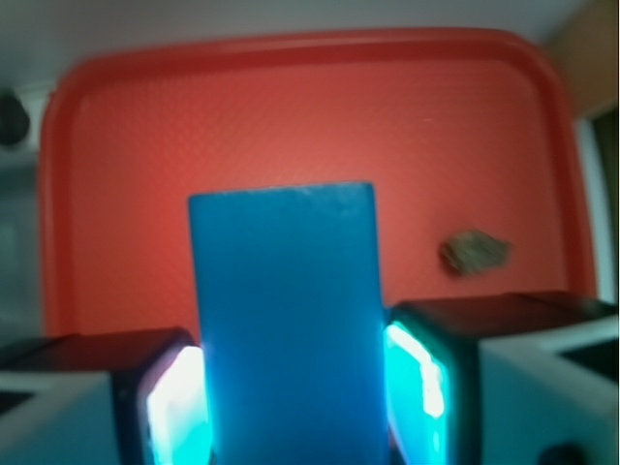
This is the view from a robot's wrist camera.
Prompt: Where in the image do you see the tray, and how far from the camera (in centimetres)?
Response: column 292, row 108, 24.0 cm

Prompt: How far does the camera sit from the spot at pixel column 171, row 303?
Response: 23.0 cm

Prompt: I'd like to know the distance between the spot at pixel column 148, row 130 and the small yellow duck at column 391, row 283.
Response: I don't see a small yellow duck.

